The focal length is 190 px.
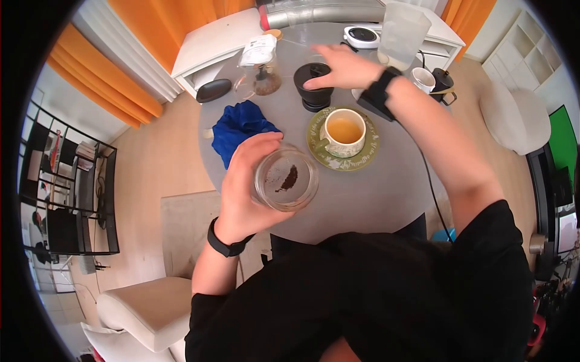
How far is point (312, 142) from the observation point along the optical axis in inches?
15.78

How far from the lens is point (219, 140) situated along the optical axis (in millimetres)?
376

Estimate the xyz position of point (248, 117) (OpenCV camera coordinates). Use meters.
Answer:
(-0.130, -0.157, 0.397)

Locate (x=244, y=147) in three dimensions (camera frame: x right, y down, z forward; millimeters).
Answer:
(-65, -41, 193)

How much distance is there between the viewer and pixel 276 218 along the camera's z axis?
0.758 ft

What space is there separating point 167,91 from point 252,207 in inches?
61.91

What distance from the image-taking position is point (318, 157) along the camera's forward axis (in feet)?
1.28

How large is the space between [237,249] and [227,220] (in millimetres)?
63

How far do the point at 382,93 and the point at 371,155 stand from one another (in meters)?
0.18

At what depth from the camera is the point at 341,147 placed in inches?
14.29

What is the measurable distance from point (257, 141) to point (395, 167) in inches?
13.39

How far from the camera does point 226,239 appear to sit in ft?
0.77

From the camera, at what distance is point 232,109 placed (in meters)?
0.40

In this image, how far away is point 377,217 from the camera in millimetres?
386

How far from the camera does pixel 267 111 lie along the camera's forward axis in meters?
0.46

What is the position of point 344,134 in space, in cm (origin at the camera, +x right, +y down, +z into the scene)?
(8.8, -11.3, 39.3)
